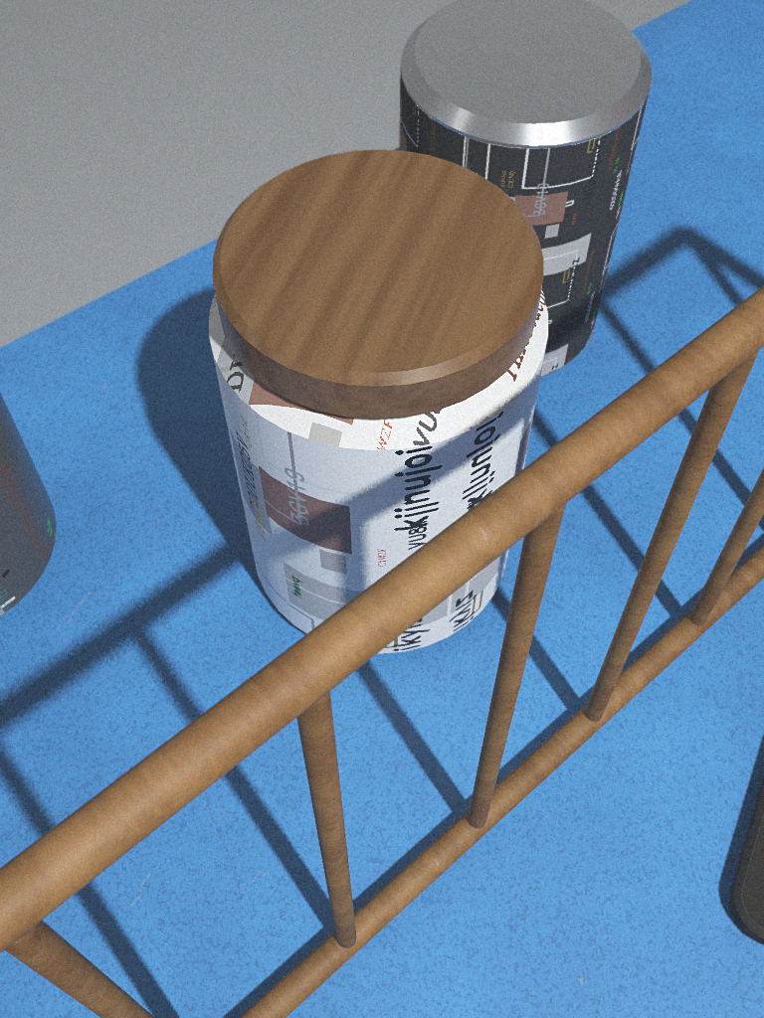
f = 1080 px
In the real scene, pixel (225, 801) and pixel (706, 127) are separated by 350 millimetres, point to point.
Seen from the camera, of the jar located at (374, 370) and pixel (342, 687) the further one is pixel (342, 687).
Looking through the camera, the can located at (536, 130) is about 298 millimetres away.
